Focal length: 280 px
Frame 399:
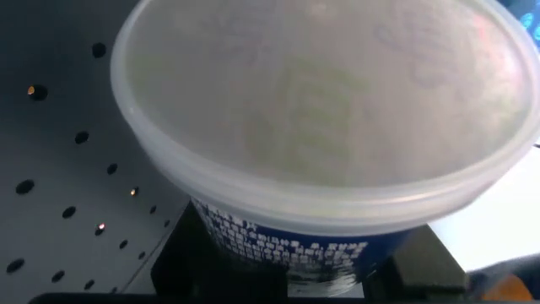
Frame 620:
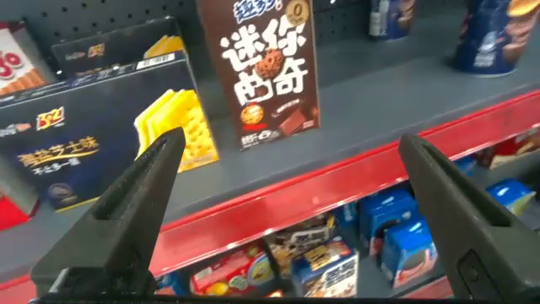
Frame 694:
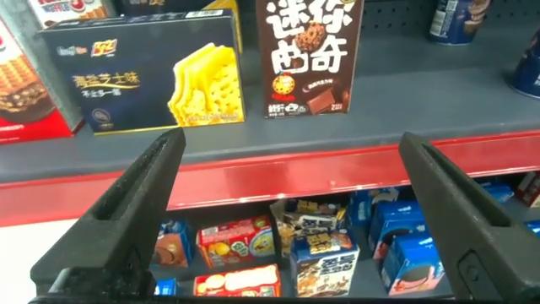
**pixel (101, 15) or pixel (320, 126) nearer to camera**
pixel (320, 126)

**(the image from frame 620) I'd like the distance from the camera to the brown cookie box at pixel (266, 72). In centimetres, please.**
24.2

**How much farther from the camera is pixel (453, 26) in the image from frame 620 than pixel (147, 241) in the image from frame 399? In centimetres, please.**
31.8

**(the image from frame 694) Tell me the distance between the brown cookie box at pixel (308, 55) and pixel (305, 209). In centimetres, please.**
34.5

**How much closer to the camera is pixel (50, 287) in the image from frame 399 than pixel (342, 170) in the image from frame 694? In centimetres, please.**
13.0

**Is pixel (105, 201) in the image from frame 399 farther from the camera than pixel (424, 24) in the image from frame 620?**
no

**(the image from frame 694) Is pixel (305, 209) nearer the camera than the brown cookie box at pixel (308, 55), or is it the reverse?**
brown cookie box at pixel (308, 55)

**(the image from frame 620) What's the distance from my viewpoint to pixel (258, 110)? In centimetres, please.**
26.2

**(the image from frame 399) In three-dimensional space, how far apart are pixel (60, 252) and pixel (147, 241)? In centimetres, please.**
6.0

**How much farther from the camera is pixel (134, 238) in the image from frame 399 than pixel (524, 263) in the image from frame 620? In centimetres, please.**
10.2

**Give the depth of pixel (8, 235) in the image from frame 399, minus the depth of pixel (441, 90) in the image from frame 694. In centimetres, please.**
-23.3

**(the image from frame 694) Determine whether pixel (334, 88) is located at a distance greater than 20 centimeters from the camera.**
yes

